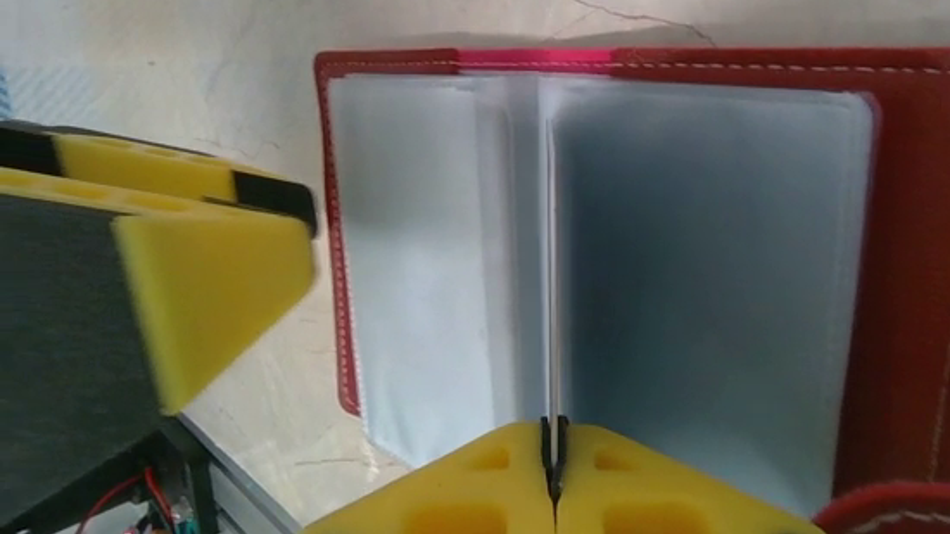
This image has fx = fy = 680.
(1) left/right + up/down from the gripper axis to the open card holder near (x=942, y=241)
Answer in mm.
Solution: right: 50 and up: 30
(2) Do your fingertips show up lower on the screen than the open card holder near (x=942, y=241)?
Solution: yes
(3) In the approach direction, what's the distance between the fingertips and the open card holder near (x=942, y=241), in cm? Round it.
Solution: 1
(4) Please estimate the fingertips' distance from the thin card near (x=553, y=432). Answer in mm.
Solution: 11
